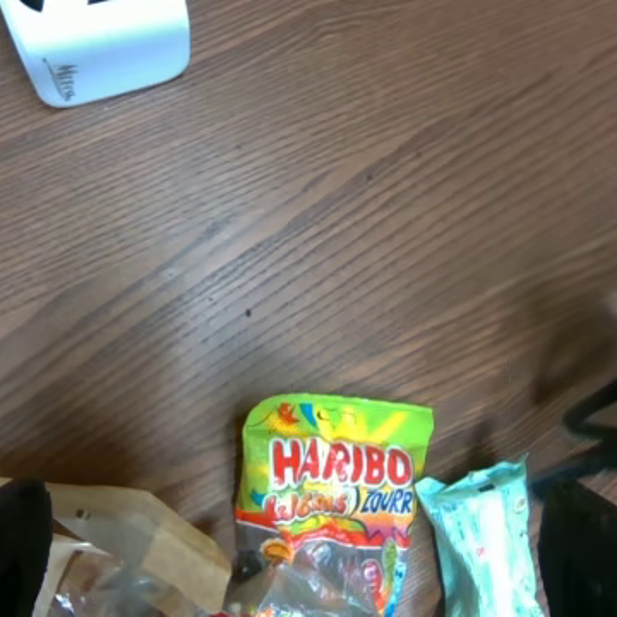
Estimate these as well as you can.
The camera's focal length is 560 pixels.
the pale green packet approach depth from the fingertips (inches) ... 7.1
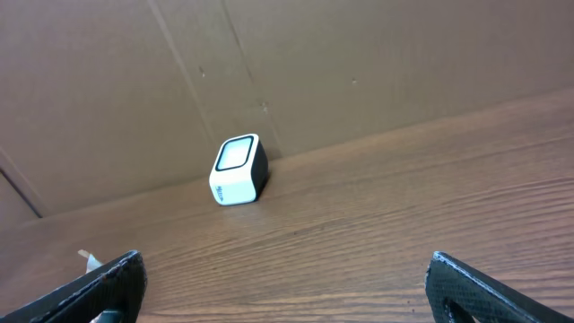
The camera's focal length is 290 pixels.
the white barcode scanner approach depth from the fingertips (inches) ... 15.1
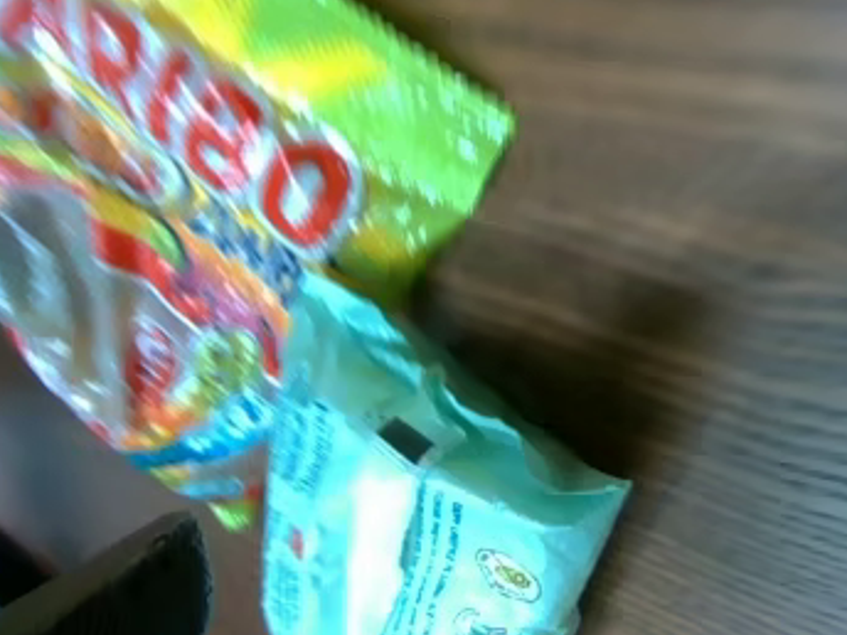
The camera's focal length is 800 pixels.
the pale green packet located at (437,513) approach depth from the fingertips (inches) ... 1.2
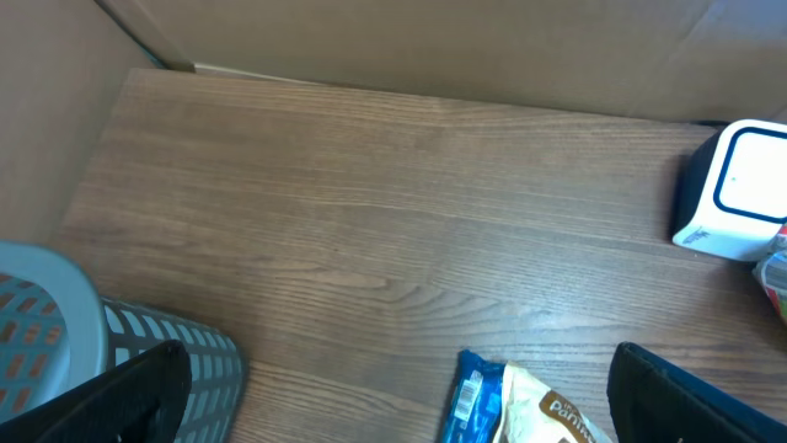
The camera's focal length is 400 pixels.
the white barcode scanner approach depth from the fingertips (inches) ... 11.1
